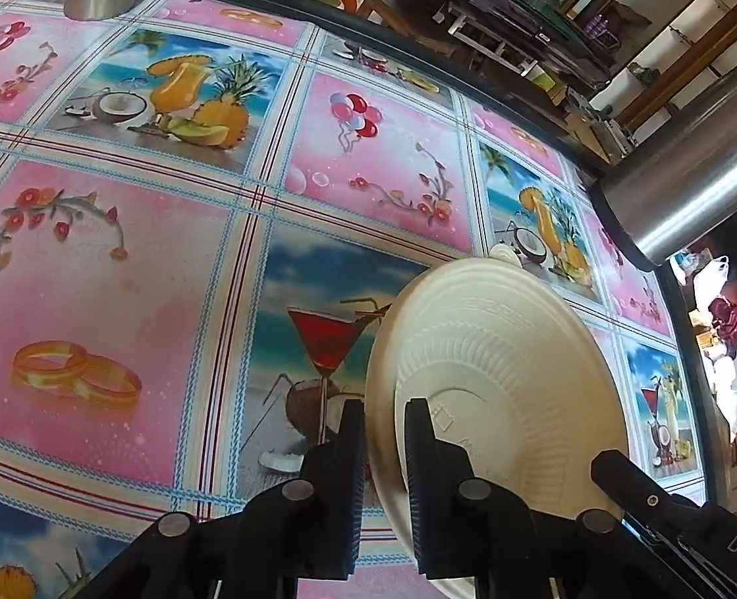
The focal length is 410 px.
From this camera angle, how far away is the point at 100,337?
129mm

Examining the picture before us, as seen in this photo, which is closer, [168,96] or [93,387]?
[93,387]

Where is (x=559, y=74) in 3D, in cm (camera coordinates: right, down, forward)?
(87.6, -105.4, 152.7)

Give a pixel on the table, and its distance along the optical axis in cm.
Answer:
(95, 283), 13.6 cm

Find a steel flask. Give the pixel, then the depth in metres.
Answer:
(707, 170), 0.282 metres

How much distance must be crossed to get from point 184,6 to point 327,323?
0.965 feet

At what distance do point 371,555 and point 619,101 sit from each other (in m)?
3.325

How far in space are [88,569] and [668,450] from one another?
0.395 metres

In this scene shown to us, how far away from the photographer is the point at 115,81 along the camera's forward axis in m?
0.184

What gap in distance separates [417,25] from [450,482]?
1.719 meters

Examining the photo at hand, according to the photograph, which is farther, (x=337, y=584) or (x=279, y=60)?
(x=279, y=60)

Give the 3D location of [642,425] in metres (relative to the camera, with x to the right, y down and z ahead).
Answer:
(0.215, 0.099, 0.256)

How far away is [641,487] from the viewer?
0.423 ft

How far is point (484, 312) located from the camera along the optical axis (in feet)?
0.566

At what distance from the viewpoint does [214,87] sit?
0.215 metres

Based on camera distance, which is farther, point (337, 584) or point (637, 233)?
point (637, 233)

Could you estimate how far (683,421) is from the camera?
297 millimetres

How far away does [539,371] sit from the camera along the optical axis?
0.600ft

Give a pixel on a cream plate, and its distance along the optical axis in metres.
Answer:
(489, 361), 0.186 metres

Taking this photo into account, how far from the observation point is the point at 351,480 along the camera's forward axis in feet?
0.263
